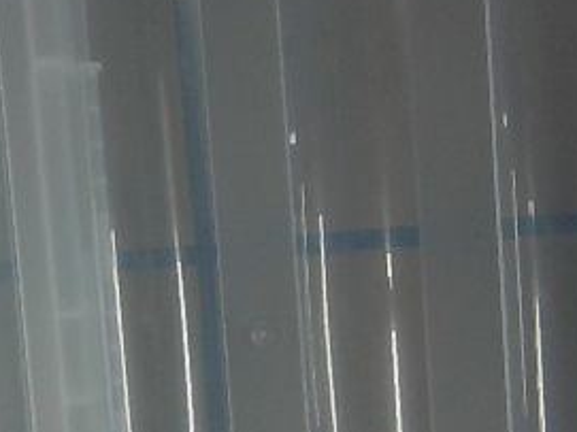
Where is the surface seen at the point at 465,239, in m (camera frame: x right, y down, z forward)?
(0.084, 0.012, 0.489)

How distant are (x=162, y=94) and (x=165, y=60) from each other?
0.052 feet

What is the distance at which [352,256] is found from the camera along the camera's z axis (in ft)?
1.58

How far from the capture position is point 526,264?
493mm

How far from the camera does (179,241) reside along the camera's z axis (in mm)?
472

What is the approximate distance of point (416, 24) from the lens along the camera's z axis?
48.4 cm

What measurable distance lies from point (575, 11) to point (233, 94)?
0.17 metres

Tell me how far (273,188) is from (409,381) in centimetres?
11.5

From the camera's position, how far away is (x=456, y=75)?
487 millimetres

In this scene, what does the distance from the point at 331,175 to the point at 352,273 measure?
48 millimetres

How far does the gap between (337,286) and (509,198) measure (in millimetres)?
92

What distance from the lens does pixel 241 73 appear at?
0.47 m

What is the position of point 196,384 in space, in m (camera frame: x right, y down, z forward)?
(-0.044, 0.081, 0.474)

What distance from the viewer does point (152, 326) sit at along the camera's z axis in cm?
47.1

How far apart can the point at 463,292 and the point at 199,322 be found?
0.13m

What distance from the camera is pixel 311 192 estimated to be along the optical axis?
1.573 ft

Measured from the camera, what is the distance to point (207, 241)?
47.4 centimetres

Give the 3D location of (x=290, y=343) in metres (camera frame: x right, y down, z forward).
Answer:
(0.001, 0.062, 0.480)
